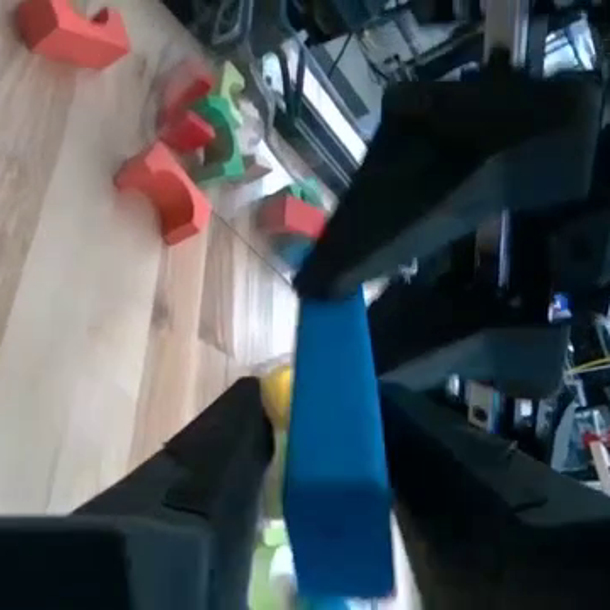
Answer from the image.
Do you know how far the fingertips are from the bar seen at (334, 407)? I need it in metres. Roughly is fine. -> Looks like 0.02 metres.
